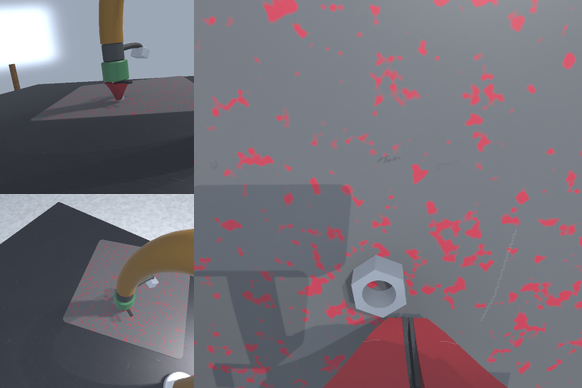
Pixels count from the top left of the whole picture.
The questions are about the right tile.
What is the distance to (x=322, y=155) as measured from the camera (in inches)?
3.95

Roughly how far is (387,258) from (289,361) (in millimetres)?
60

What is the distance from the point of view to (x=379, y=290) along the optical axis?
119 millimetres

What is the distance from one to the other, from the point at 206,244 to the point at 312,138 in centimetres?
5.2

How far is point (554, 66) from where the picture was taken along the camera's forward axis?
0.092 metres

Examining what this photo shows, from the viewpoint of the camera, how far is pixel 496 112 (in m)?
0.096

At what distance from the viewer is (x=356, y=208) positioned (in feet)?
0.350

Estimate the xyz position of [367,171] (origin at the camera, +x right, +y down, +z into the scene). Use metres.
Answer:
(-0.006, -0.007, 0.102)

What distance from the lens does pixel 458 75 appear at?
92 mm

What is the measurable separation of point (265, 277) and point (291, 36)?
0.248ft

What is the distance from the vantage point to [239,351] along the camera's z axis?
0.130 metres

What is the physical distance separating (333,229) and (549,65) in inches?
2.95

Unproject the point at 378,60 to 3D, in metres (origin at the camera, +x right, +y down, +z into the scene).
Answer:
(-0.002, -0.034, 0.091)

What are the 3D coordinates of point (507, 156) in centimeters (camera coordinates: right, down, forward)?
(3.3, -1.1, 10.1)

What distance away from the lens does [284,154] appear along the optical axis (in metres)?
0.100

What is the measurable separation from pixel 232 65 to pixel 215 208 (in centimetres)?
4.3

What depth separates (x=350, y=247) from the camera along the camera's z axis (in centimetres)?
11.2
